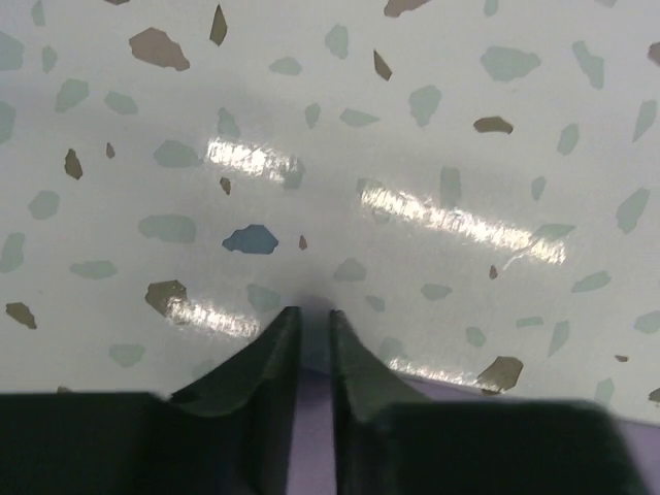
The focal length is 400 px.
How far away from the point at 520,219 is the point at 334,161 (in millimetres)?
72

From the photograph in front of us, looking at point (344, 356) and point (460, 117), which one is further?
point (460, 117)

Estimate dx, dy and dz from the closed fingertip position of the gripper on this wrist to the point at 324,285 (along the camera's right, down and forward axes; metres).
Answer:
(0.004, -0.012, 0.002)

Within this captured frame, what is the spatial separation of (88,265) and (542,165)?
0.171 m

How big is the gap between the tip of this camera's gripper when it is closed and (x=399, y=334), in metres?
0.034

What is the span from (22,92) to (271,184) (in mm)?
91

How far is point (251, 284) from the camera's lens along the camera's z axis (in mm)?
150

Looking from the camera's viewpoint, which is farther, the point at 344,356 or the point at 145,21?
the point at 145,21

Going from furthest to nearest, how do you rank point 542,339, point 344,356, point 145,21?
point 542,339 > point 145,21 > point 344,356

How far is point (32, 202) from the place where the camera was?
0.469 ft

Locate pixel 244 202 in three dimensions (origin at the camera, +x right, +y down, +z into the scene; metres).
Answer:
(-0.033, -0.017, 0.145)

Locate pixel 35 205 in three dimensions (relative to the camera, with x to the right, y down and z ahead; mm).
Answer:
(-109, -16, 143)

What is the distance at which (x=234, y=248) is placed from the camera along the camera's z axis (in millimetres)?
147

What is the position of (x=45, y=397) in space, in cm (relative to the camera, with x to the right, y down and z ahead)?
(-2.4, 1.2, 3.3)

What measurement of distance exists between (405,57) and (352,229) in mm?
63

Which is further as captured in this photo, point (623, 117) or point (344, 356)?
point (623, 117)

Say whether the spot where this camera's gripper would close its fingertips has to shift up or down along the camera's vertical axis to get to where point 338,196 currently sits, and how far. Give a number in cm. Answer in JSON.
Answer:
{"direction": "up", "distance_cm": 4.4}

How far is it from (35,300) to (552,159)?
19.8cm

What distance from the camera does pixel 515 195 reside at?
14.7 cm

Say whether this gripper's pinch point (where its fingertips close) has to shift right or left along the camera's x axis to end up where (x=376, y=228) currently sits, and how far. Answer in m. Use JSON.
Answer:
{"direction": "right", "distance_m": 0.023}

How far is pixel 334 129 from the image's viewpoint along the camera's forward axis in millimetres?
142

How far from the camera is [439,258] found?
150mm

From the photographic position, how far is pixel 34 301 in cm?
14.8

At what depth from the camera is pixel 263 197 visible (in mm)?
145

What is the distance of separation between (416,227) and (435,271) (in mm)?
18

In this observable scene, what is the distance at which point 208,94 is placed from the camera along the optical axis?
0.457ft

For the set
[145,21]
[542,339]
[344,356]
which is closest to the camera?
[344,356]
